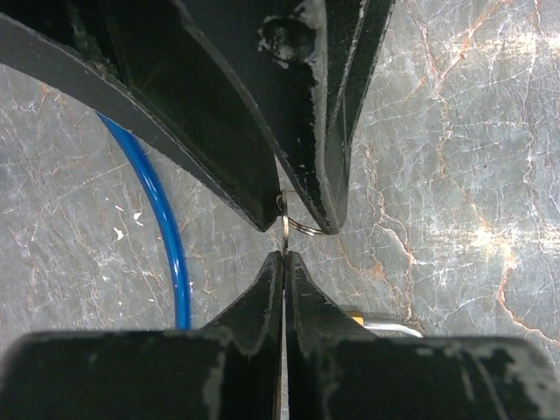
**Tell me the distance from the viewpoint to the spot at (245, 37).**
5.5 cm

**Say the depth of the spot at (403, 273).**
27.5 cm

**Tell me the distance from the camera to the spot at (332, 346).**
3.4 cm

